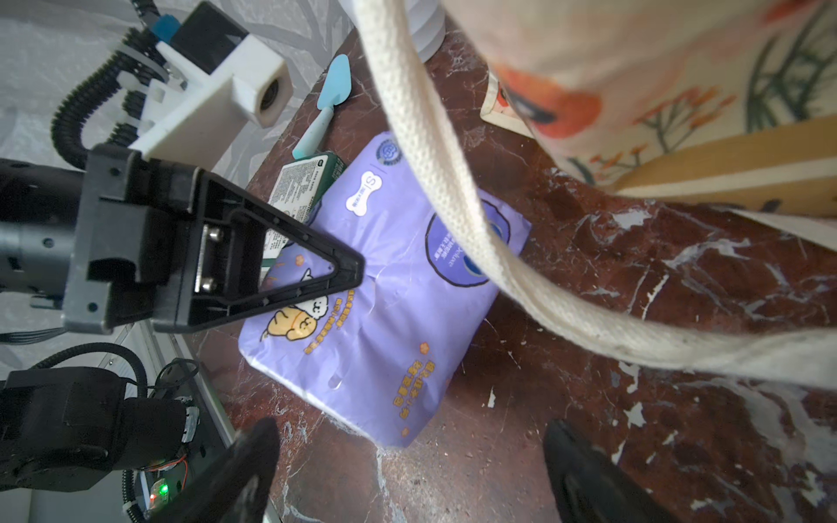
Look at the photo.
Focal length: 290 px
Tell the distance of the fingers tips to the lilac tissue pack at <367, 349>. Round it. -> about 6 cm
